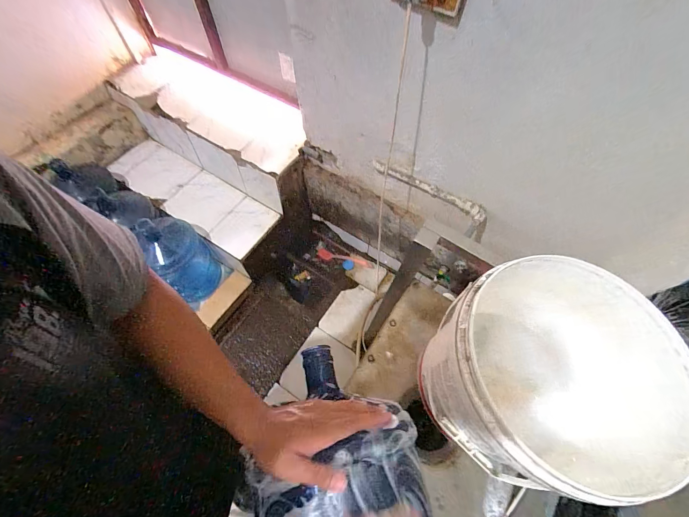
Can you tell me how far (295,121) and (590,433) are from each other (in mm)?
1250

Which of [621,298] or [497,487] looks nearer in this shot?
[621,298]

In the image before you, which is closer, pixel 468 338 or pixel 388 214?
pixel 468 338

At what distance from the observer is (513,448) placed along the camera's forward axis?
0.366m

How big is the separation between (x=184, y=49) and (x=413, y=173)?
117.1 cm

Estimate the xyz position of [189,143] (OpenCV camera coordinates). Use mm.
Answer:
(-680, -503, 1363)

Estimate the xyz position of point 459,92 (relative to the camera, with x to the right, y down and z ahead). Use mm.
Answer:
(323, -464, 872)

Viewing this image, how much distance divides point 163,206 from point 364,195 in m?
0.894

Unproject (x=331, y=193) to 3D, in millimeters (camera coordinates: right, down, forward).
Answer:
(-57, -278, 1336)

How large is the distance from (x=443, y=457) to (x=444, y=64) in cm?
93.1

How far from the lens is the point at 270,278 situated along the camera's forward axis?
1475 millimetres

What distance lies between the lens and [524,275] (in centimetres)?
58.4

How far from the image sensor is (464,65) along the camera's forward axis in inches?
32.04

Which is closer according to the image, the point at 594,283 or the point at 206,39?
the point at 594,283

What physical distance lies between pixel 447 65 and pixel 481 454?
35.10 inches

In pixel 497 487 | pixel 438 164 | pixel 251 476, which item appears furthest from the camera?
pixel 438 164

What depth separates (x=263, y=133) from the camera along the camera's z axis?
4.548ft

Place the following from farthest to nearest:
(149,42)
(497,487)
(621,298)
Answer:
1. (149,42)
2. (497,487)
3. (621,298)

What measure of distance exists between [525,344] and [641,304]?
20.6 cm

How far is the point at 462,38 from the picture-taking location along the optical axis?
2.447ft

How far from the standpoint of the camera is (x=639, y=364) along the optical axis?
1.461 feet

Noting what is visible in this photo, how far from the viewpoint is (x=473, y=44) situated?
29.86 inches

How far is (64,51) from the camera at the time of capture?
1.275 metres
